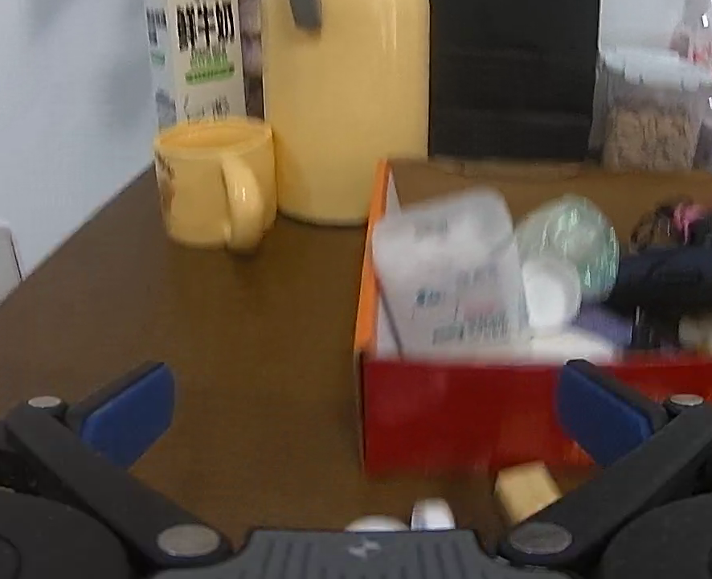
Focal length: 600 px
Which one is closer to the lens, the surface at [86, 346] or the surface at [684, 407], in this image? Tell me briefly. The surface at [684, 407].
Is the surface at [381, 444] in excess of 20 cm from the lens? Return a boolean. true
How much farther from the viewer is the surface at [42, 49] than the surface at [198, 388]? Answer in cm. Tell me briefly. 38.6 cm farther.
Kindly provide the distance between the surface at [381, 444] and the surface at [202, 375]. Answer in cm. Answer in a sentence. I get 12.6 cm.
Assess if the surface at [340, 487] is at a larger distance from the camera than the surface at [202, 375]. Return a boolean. false
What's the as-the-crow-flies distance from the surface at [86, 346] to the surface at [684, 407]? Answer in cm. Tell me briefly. Approximately 33.8 cm.
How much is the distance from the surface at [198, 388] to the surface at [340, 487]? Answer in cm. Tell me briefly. Roughly 10.4 cm.
